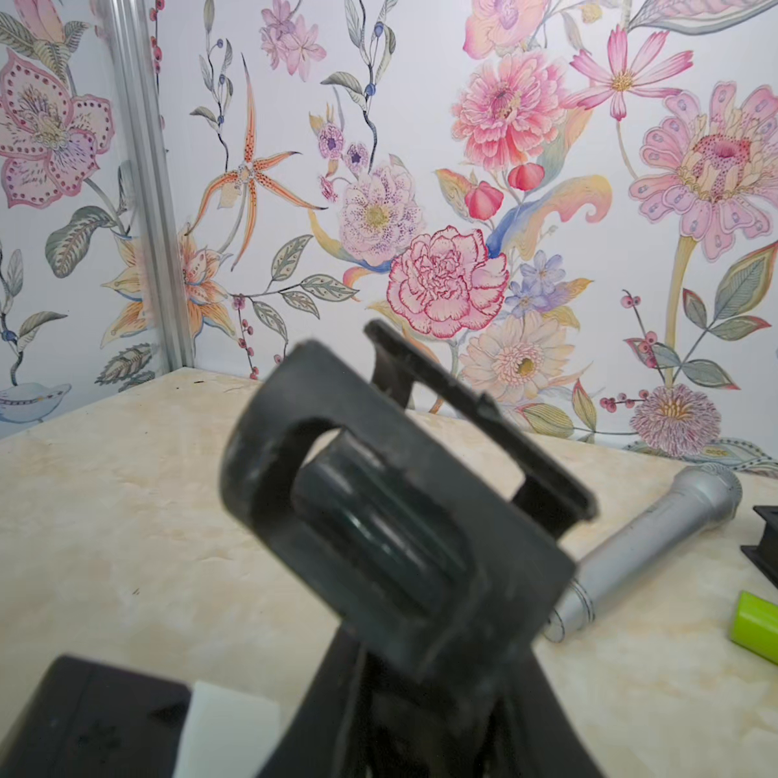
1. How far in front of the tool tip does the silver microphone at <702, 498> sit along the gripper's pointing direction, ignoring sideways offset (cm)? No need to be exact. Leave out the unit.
22
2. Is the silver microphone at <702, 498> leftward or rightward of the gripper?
right
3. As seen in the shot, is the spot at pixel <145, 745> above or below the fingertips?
below
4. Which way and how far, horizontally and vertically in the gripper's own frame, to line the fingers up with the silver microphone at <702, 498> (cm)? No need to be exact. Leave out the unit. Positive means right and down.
22, 16
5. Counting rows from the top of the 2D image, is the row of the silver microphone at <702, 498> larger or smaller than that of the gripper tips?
smaller
